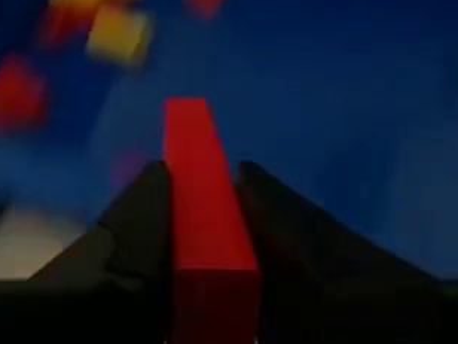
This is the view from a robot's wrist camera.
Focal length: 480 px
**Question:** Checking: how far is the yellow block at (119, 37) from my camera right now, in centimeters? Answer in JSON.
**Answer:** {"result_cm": 53.4}

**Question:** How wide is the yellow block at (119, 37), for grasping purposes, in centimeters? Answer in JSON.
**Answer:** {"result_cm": 6.6}

